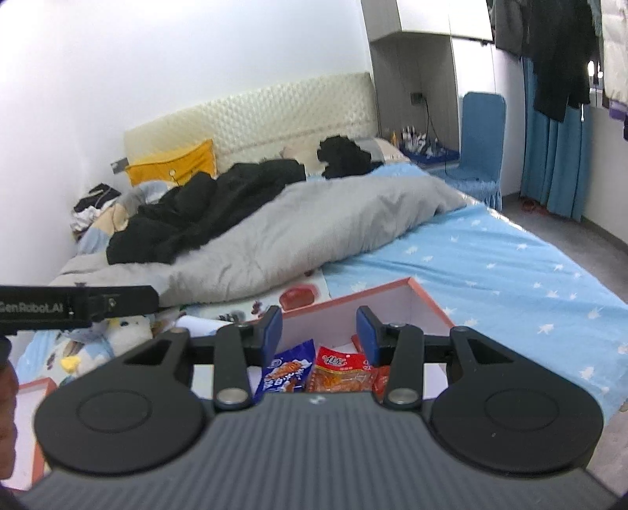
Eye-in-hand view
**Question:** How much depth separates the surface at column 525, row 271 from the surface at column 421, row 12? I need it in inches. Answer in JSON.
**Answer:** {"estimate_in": 25.9}

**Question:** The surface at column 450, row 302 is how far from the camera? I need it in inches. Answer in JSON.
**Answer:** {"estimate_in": 22.6}

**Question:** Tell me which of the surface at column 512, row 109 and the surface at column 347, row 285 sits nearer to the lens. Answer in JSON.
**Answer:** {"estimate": "surface at column 347, row 285"}

